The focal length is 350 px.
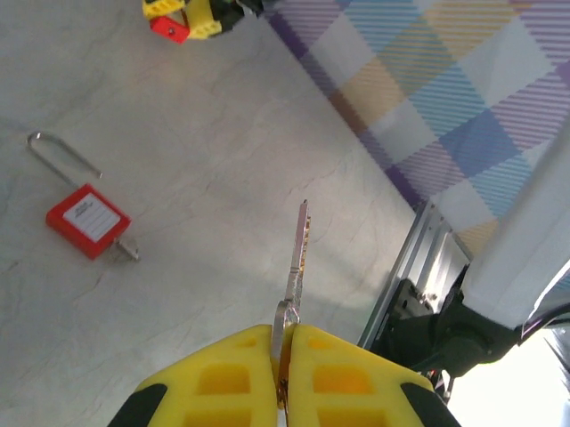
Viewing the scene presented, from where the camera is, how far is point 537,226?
260 millimetres

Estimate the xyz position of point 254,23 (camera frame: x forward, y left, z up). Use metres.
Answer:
(0.534, 0.039, 0.294)

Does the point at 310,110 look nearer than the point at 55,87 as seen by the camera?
No

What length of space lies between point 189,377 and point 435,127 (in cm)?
61.5

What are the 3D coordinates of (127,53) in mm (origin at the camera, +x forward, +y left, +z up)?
(368, 162, 171)

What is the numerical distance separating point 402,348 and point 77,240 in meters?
0.35

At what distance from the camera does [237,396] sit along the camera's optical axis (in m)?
0.06

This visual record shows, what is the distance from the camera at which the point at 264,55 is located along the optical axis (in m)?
0.52

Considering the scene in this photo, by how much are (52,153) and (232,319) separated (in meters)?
0.21

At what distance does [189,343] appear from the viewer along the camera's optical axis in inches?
11.42

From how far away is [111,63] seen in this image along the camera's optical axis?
1.152 ft

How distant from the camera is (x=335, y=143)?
53.5 centimetres

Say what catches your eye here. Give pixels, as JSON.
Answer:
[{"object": "key", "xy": [296, 258]}]

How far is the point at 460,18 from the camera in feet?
1.62

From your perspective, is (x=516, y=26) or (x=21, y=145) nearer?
(x=21, y=145)

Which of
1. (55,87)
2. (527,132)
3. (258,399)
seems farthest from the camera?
(527,132)

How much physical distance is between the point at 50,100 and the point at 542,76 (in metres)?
0.60

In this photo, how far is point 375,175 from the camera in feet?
1.87
